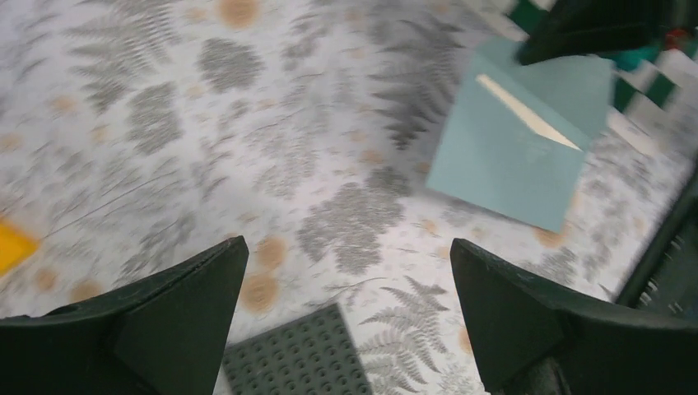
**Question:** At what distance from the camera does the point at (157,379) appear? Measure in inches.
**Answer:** 3.2 inches

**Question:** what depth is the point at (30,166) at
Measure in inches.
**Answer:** 13.0 inches

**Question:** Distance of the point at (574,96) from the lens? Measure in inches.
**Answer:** 12.0 inches

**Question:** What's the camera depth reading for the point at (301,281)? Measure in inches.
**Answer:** 14.2 inches

